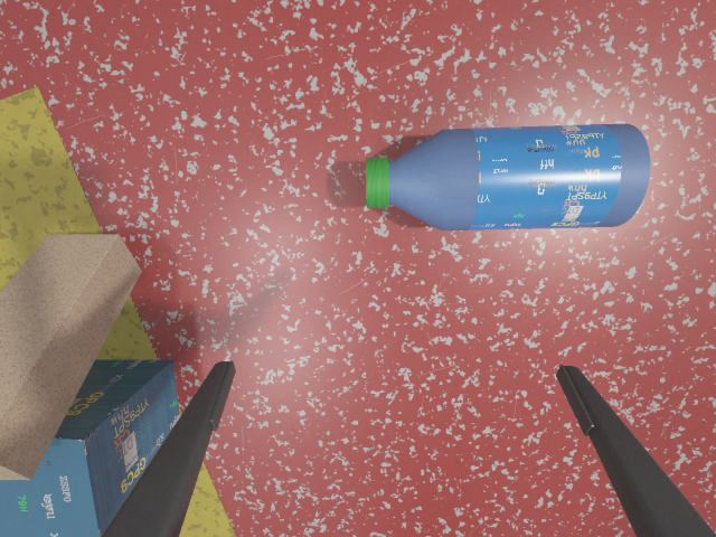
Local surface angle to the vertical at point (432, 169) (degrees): 57
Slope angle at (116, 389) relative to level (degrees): 90
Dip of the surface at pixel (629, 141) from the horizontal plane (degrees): 37
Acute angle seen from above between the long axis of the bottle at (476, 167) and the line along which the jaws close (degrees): 2
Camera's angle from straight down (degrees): 12
